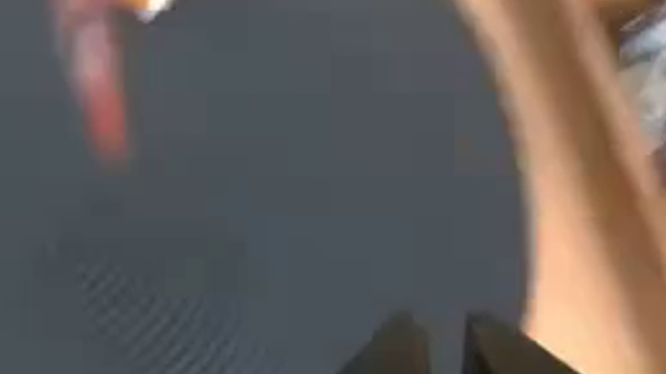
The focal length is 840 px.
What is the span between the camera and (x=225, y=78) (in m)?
0.338

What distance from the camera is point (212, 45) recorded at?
344 mm

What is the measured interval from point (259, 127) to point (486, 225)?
0.315 feet

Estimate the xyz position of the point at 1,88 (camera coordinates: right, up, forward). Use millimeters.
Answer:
(-130, 38, 337)

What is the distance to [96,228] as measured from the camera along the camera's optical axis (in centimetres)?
31.7

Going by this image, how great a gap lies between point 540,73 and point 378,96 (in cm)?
6.7

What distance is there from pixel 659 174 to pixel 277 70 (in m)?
0.152

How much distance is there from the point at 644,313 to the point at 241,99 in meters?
0.174

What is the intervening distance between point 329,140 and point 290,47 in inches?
1.73

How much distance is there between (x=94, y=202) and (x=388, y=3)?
0.468ft

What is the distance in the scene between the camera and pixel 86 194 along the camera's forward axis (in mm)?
322

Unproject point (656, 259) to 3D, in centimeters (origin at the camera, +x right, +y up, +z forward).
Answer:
(12.2, -2.7, 30.7)

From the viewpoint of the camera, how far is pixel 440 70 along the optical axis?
1.110ft

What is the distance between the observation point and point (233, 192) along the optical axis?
321 millimetres

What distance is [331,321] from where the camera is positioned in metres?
0.303

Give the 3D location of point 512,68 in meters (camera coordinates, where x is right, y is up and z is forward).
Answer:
(0.074, 0.048, 0.340)

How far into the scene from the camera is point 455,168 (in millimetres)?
323

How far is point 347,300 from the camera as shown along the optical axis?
12.03 inches
